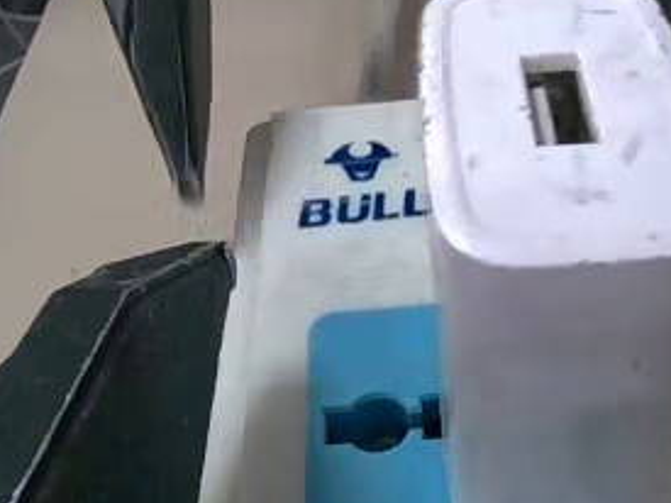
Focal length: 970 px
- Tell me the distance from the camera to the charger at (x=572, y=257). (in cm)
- 7.1cm
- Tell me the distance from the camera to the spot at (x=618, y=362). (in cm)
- 7.8cm
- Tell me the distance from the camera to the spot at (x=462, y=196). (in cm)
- 7.5cm
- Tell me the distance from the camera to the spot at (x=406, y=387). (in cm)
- 10.9cm
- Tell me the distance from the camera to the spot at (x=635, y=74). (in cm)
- 8.1cm
